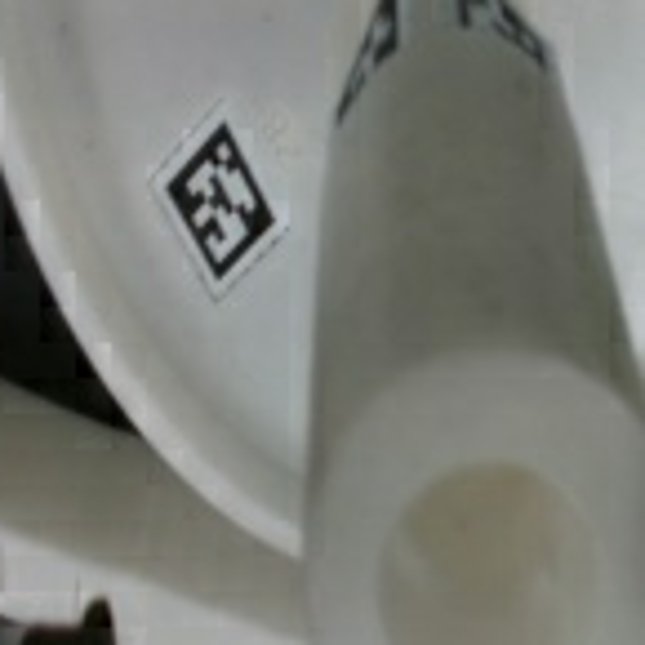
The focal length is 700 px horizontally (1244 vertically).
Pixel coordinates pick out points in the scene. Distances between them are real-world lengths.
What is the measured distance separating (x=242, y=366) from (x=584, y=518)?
0.429 ft

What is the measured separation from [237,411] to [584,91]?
4.13 inches

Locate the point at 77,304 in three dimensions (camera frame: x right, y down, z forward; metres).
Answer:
(-0.060, -0.003, 0.179)

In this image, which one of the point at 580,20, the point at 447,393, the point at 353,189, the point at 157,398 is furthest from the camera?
the point at 157,398

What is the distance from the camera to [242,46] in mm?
166

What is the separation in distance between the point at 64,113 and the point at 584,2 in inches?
4.86

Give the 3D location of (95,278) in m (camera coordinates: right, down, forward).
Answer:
(-0.057, -0.006, 0.182)

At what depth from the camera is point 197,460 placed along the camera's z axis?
0.638 ft

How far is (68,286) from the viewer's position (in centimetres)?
17.7

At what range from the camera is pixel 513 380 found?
71 millimetres

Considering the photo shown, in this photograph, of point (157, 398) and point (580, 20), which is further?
point (157, 398)

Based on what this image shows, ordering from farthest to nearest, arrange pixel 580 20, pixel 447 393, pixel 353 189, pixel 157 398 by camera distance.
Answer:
pixel 157 398 → pixel 580 20 → pixel 353 189 → pixel 447 393

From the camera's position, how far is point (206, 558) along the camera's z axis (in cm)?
19.9

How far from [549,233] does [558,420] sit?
0.014 meters

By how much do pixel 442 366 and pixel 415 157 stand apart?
2.1 cm

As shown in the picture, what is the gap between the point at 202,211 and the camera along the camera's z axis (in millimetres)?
182

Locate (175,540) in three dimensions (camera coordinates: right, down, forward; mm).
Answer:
(-41, 34, 199)

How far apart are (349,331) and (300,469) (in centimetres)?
13.0

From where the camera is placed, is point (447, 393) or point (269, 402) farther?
point (269, 402)

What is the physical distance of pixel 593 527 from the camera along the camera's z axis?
7.9cm

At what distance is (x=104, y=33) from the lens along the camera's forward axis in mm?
168

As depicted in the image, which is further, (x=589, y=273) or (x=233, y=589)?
(x=233, y=589)

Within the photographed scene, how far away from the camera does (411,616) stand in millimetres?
90
